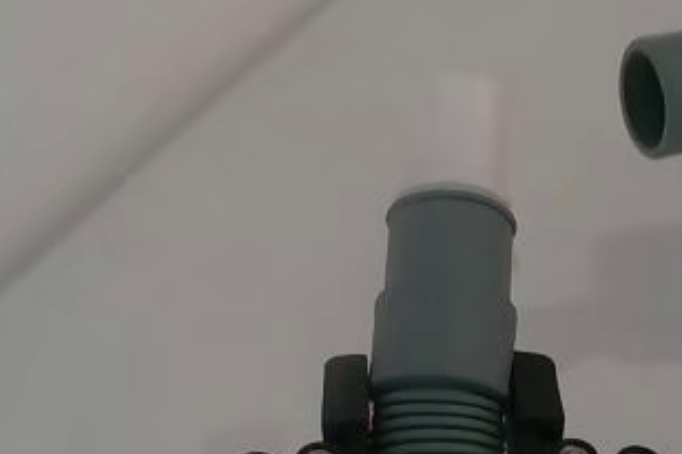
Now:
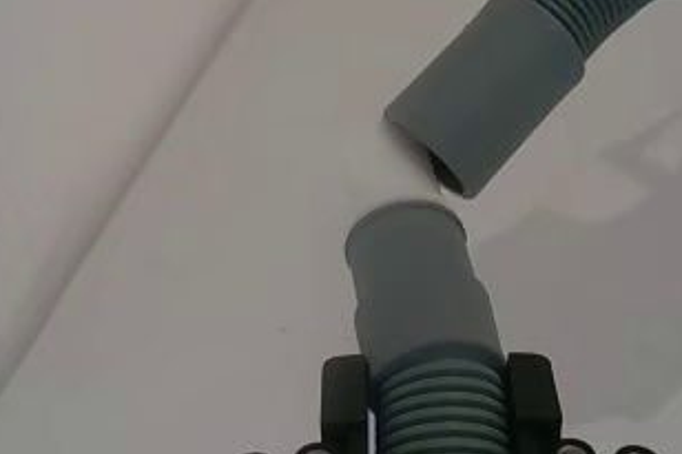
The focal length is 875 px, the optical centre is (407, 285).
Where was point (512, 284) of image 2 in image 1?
[663, 274]
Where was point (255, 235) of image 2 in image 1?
[387, 134]
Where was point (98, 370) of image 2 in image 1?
[178, 221]
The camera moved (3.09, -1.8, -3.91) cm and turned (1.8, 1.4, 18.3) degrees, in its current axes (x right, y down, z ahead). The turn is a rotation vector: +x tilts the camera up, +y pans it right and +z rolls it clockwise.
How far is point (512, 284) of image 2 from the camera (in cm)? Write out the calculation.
Same point in image 1: (663, 274)
Lens distortion: small
With the camera's turn undone = (663, 274) rotated by (-1.8, -1.4, -18.3) degrees = (628, 225)
Shift in x = 628 - 512 = 116 px
Pixels from centre = 628 - 407 = 221 px
Depth = (focal length * move right - pixels from centre * move ahead) / shift = (875 * 3.09 - 221 * (-3.91)) / 116 = (2703.75 - (-864.11)) / 116 = 3567.86 / 116 = 30.8 cm
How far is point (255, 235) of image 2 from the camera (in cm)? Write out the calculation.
Same point in image 1: (387, 134)
Lens distortion: small
With the camera's turn undone = (387, 134) rotated by (-1.8, -1.4, -18.3) degrees = (324, 179)
Shift in x = 324 - 255 = 69 px
Pixels from centre = 324 - 407 = -83 px
Depth = (focal length * move right - pixels from centre * move ahead) / shift = (875 * 3.09 - (-83) * (-3.91)) / 69 = (2703.75 - 324.53) / 69 = 2379.22 / 69 = 34.5 cm
